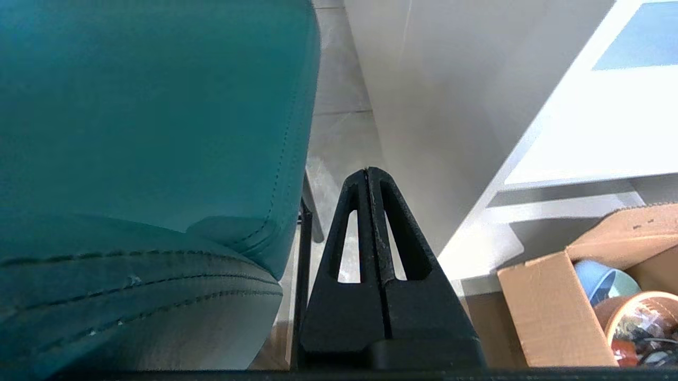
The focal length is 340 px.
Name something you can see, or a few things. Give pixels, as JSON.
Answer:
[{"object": "cardboard box", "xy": [551, 311]}]

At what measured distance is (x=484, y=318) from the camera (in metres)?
0.711

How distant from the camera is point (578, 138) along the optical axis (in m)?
0.388

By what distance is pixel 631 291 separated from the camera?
57.7 centimetres

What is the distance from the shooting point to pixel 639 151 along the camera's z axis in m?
0.379

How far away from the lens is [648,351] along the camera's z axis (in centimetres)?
52.4

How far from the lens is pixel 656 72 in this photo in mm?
444

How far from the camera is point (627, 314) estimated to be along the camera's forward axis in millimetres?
533
